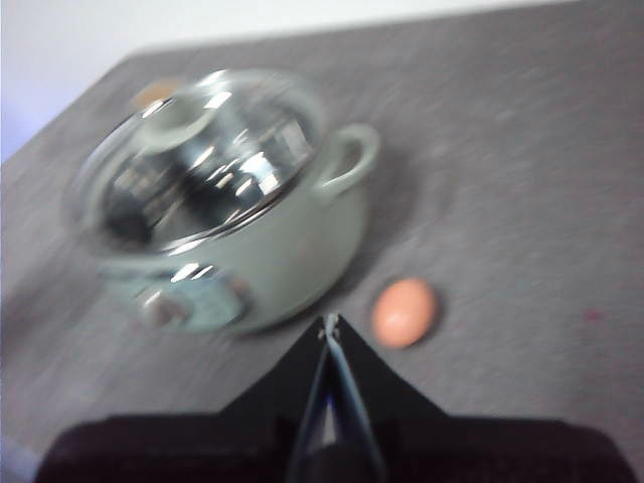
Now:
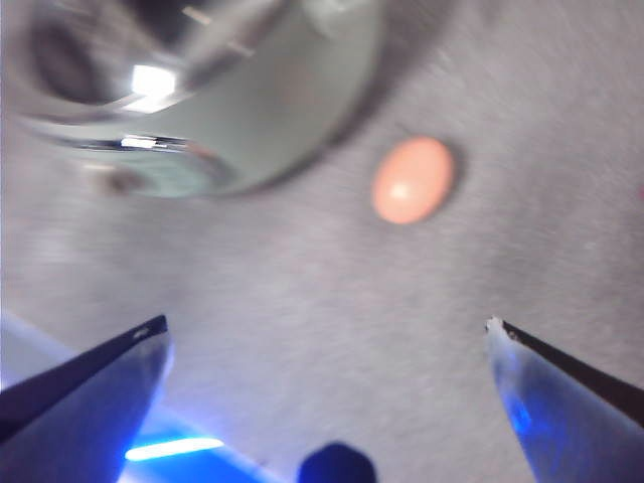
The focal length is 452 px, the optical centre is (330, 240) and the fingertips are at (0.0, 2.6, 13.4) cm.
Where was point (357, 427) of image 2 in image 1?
out of view
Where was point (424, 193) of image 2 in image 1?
[415, 322]
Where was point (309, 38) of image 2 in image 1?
[313, 208]
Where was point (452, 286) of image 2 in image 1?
[450, 400]
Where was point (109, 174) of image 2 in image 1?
[159, 302]
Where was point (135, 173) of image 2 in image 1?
[182, 301]
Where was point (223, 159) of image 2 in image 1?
[253, 290]
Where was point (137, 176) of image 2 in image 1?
[183, 304]
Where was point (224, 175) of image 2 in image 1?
[251, 308]
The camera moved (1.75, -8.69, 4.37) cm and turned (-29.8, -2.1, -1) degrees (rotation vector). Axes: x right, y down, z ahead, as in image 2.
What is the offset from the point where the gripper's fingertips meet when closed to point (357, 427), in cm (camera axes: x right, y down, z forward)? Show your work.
Match in image 1: out of view, so can't triangulate
Depth by eye: about 29.0 cm
Right of the camera = (x - centre x) * depth / focal length = (357 - 330) * 29.0 / 452 = 1.7 cm
Down from the camera = (y - centre y) * depth / focal length = (427 - 240) * 29.0 / 452 = 12.0 cm
From the fingertips = (right, down, depth) - fingertips = (1.7, 12.0, 29.0) - (0.0, 2.6, 13.4) = (1.7, 9.4, 15.6) cm
Would the fingertips close on that exact spot? no
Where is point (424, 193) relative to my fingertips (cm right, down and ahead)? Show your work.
Match in image 1: (415, 322)
Lens distortion: small
Corrected for the turn = (415, 322) rotated by (29.8, 2.1, 1) degrees = (437, 81)
Shift in y = 81 - 193 = -112 px
Pixels from centre = 81 - 240 = -159 px
Depth = (focal length * move down - pixels from centre * move ahead) / shift = (452 * (-8.69) - (-159) * 4.37) / (-112) = (-3927.88 - (-694.83)) / (-112) = -3233.05 / (-112) = 28.9 cm
Right of the camera = (x - centre x) * depth / focal length = (424 - 330) * 28.9 / 452 = 6.0 cm
Down from the camera = (y - centre y) * depth / focal length = (193 - 240) * 28.9 / 452 = -3.0 cm
From the fingertips = (right, down, depth) - fingertips = (6.0, -3.0, 28.9) - (0.0, 2.6, 13.4) = (6.0, -5.6, 15.5) cm
Would the fingertips close on that exact spot? no
